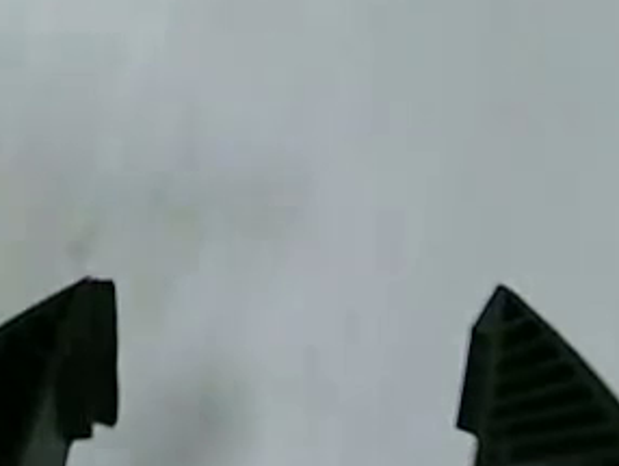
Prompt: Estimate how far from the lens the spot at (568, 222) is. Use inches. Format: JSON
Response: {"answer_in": 6.9}

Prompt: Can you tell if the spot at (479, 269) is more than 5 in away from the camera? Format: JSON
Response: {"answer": true}

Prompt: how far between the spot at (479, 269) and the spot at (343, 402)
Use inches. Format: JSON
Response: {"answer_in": 1.3}

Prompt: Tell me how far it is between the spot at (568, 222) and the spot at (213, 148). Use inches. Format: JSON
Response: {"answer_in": 2.4}

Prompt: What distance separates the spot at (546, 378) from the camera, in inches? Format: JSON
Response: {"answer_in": 4.6}

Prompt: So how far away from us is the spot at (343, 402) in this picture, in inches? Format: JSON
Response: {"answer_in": 6.5}

